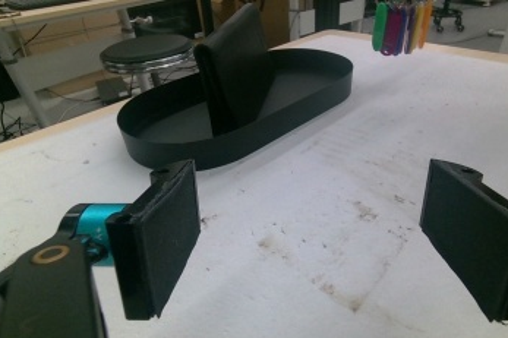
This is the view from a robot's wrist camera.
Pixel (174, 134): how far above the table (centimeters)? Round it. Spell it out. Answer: Zero centimetres
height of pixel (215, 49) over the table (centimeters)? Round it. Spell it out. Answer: Nine centimetres
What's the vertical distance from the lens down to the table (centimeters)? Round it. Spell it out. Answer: Sixteen centimetres
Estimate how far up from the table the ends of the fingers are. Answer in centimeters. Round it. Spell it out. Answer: Nine centimetres
